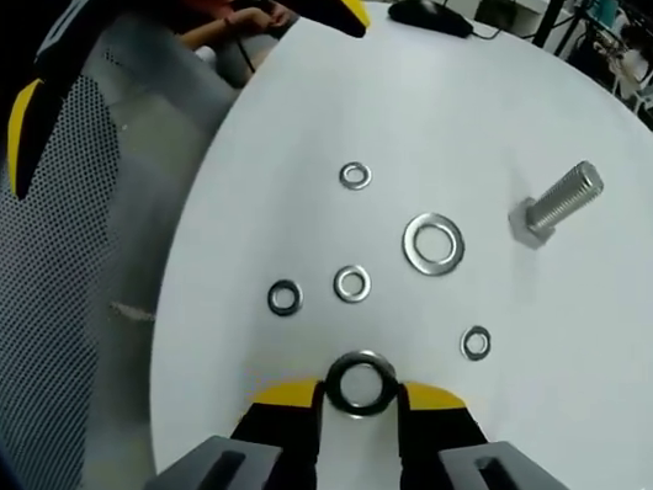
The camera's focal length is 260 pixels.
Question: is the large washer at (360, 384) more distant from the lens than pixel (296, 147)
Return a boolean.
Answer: false

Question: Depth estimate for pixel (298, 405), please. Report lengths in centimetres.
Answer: Depth: 7.8 cm.

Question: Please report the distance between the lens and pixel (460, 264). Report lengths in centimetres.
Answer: I'd estimate 13.1 cm.

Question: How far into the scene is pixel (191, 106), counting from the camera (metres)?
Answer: About 0.181 m from the camera.

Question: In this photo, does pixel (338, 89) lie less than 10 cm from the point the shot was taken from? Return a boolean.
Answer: false

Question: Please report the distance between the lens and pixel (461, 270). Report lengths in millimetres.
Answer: 130 mm, roughly.

